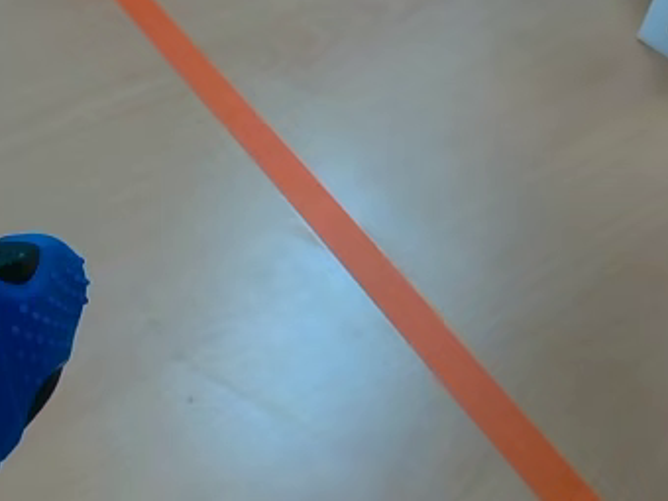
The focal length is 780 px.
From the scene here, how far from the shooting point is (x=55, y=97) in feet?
1.359

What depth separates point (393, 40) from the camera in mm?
457

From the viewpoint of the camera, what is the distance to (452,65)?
44.8 cm

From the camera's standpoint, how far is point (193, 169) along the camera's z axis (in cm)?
39.0

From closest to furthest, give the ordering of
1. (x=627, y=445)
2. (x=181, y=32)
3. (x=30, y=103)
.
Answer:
(x=627, y=445) < (x=30, y=103) < (x=181, y=32)

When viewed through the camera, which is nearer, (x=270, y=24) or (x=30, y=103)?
(x=30, y=103)

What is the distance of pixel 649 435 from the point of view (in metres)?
0.322

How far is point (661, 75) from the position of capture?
1.496 feet

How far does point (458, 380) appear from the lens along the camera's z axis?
0.331 meters

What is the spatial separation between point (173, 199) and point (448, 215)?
5.34 inches

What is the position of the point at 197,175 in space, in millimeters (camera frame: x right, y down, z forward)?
(-69, -38, 388)

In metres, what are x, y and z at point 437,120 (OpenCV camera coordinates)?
(0.056, -0.071, 0.420)

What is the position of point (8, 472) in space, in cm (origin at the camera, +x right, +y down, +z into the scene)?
(-12.6, 8.6, 29.8)

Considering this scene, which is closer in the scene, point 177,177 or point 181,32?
point 177,177

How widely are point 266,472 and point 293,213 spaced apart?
0.129 meters

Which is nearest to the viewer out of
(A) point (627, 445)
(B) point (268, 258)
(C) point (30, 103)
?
(A) point (627, 445)

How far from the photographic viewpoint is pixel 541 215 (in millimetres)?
387

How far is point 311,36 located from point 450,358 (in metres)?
0.219

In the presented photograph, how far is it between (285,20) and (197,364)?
231 mm

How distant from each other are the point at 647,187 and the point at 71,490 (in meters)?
0.310

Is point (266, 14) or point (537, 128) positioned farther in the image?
point (266, 14)

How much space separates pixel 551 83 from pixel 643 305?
150 mm

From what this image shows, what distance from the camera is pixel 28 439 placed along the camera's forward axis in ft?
1.002
